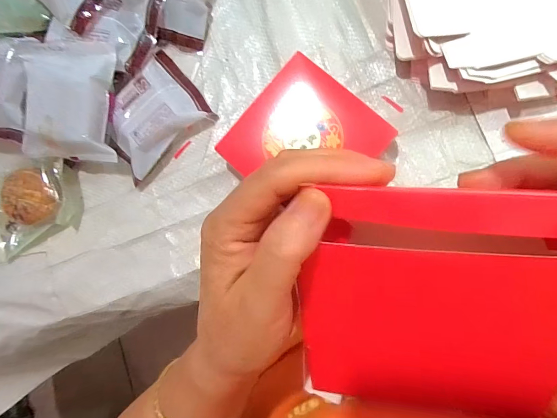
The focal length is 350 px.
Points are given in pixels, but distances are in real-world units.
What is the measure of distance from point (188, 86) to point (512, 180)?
0.344m

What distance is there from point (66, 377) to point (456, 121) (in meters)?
1.372

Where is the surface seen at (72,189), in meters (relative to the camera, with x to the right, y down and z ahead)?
(-0.251, -0.023, 0.422)

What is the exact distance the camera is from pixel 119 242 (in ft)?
1.350

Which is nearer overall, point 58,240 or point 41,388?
point 58,240

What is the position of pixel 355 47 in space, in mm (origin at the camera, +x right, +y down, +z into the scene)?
(85, -177, 379)

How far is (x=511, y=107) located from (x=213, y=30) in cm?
33.5

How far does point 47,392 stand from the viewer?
1.178m

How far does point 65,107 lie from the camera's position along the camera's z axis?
0.364 metres

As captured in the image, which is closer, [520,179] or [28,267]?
[520,179]

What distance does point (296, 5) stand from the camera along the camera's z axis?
389mm

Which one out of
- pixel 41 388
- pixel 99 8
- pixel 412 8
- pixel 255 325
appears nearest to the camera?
pixel 255 325

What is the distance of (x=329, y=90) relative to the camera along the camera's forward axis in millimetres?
342

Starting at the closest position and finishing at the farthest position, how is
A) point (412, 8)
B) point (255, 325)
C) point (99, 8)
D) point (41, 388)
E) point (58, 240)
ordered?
point (255, 325), point (412, 8), point (99, 8), point (58, 240), point (41, 388)

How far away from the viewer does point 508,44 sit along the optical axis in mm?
315

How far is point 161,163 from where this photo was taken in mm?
410

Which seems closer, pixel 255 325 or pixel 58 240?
pixel 255 325

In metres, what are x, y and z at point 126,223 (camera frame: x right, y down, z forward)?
(-0.181, 0.018, 0.413)

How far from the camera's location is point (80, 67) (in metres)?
0.363

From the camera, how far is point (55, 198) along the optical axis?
1.309 feet

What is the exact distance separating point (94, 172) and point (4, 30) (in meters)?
0.176

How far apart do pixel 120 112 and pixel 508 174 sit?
0.375m

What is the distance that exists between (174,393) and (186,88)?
0.313 metres
